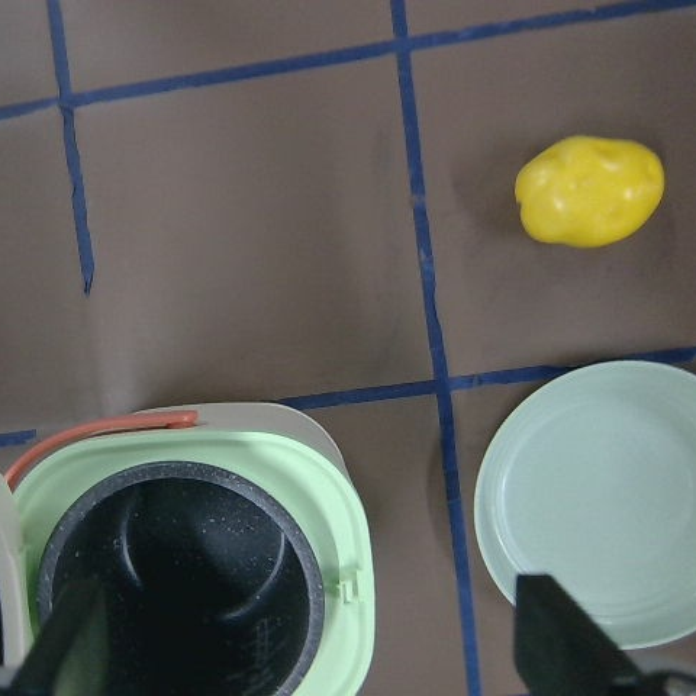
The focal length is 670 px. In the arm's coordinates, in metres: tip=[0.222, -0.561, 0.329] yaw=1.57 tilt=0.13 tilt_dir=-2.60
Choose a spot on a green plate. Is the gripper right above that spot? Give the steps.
Green plate: at (595, 496)
Spot straight below the gripper: (305, 470)
Offset right in the picture ~ 0.201 m
Offset up in the picture ~ -0.051 m
Picture right, in the arm's axes = (cos(yaw), sin(yaw)) = (cos(1.57), sin(1.57)) = (0.001, 1.000)
Picture up, in the arm's axes = (-sin(yaw), cos(yaw)) = (-1.000, 0.001)
Move = offset right * picture right + offset up * picture up = 0.201 * (0.001, 1.000) + (-0.051) * (-1.000, 0.001) = (0.051, 0.201) m
Target = tip + move = (0.222, -0.561) + (0.051, 0.201) = (0.273, -0.360) m
Length of the move = sqrt(0.051**2 + 0.201**2) = 0.207 m
Lined up (within 0.02 m)? 0.207 >= 0.02, so no
